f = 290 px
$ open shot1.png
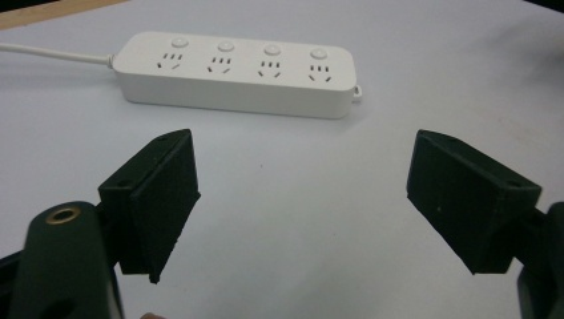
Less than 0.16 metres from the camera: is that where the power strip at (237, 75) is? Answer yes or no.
No.
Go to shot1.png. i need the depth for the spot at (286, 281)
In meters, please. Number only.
0.166
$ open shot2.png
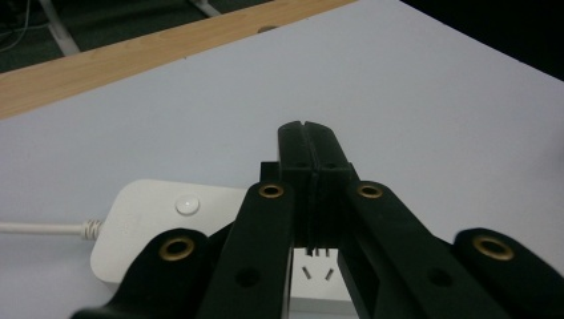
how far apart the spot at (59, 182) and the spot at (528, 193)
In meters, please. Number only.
0.406
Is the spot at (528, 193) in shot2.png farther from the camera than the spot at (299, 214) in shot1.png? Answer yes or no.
Yes.
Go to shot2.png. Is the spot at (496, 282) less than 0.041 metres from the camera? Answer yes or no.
No.
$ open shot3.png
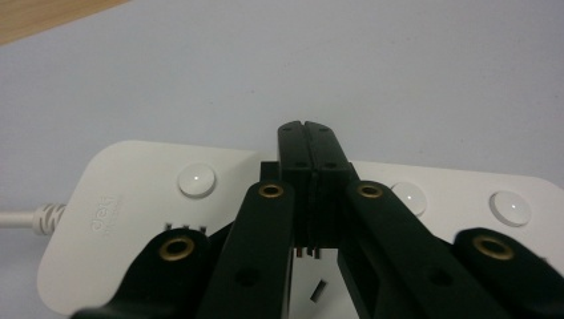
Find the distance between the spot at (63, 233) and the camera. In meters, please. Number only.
0.103
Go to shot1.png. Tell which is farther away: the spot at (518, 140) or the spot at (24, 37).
spot at (24, 37)
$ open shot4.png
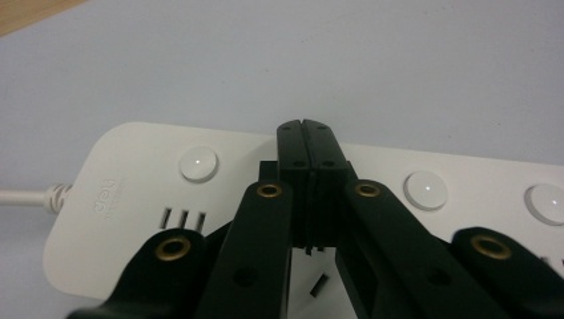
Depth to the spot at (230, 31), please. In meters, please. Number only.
0.199
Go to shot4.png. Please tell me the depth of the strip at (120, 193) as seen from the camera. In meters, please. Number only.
0.108
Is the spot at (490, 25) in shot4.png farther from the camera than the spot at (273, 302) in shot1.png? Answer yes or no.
Yes.
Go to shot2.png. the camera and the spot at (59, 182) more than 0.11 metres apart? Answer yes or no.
Yes.
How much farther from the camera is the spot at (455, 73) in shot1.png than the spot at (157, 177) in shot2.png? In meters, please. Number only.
0.077
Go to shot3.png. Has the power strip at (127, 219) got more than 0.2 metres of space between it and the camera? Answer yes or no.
No.
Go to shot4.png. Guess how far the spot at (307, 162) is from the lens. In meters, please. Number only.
0.085
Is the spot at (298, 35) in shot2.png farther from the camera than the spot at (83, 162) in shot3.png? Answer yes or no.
Yes.
